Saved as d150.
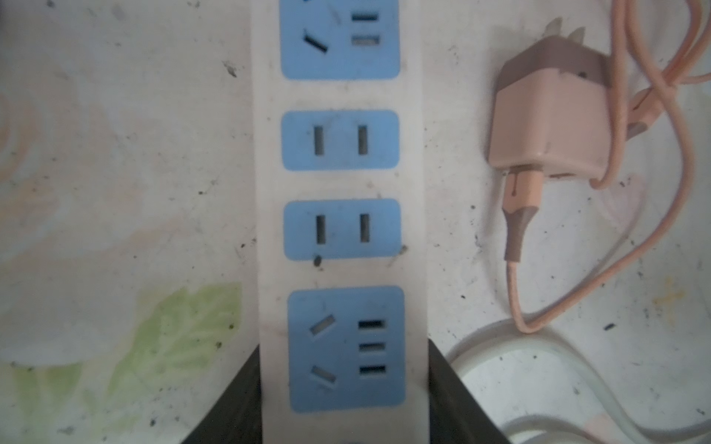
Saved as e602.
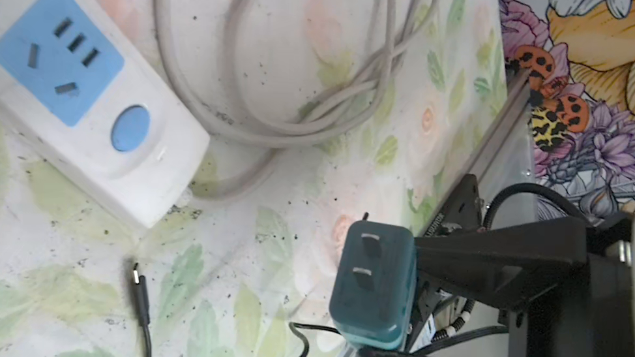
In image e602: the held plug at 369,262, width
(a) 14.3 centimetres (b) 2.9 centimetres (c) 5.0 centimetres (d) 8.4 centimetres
(b) 2.9 centimetres
